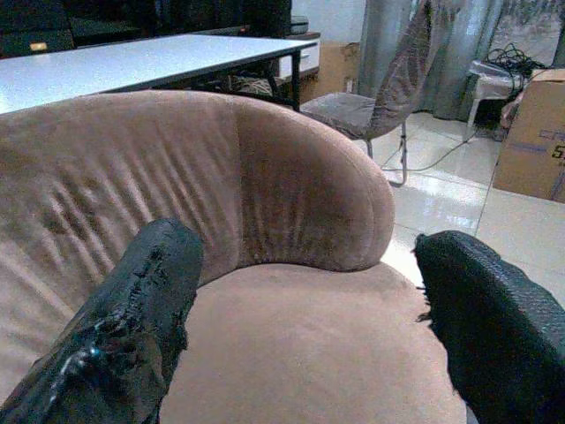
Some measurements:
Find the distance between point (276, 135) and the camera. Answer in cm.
Roughly 71.4 cm from the viewpoint.

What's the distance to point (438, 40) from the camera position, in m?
1.271 m.

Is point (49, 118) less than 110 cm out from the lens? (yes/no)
Yes

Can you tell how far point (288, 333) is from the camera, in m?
Somewhere near 0.596 m.

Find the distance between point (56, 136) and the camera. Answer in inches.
Maybe 22.2 in.

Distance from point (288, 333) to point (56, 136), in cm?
Best guess: 48.7 cm.

